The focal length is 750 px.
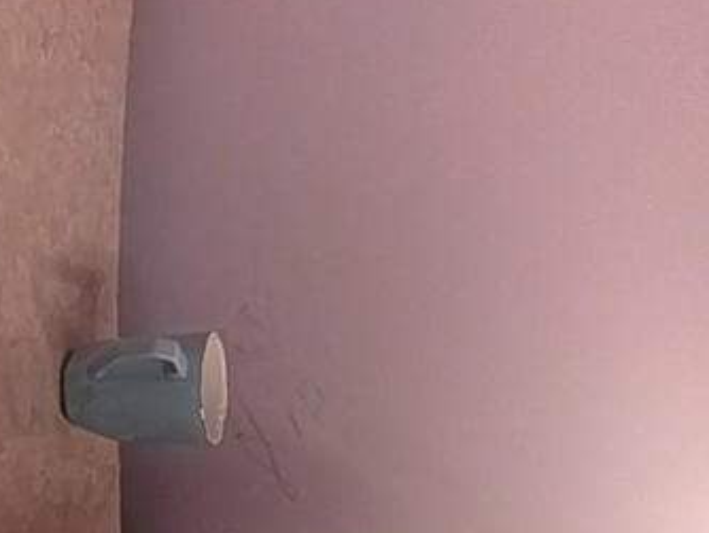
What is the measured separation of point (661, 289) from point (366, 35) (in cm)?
39.6

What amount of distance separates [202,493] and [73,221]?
311 mm

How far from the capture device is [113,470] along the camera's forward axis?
0.614m

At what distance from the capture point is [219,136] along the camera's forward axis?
2.470 feet

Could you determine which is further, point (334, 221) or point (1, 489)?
point (334, 221)

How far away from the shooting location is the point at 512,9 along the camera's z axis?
76.0 cm

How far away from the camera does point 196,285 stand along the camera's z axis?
735 mm

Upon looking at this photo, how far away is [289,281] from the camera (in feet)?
2.400

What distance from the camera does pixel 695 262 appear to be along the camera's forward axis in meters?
0.718

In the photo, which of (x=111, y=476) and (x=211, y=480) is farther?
(x=211, y=480)

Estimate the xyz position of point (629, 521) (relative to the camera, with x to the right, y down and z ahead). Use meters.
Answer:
(0.279, 0.248, 0.688)

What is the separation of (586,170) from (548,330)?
0.166 meters

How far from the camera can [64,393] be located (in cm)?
51.4

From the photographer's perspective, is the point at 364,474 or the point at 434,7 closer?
the point at 364,474

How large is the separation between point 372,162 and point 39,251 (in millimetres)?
359

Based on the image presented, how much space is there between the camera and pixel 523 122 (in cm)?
74.3

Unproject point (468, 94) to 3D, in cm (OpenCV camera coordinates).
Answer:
(11.6, -17.6, 74.9)

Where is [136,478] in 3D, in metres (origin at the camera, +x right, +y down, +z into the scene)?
(-0.219, 0.211, 0.711)

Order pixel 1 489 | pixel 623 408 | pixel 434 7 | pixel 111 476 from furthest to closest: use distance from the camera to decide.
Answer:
pixel 434 7 > pixel 623 408 > pixel 111 476 > pixel 1 489

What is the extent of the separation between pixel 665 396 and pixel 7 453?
0.599 m

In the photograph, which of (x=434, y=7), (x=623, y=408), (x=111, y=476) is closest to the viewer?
(x=111, y=476)

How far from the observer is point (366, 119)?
2.459 ft

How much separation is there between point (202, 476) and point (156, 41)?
1.512 ft
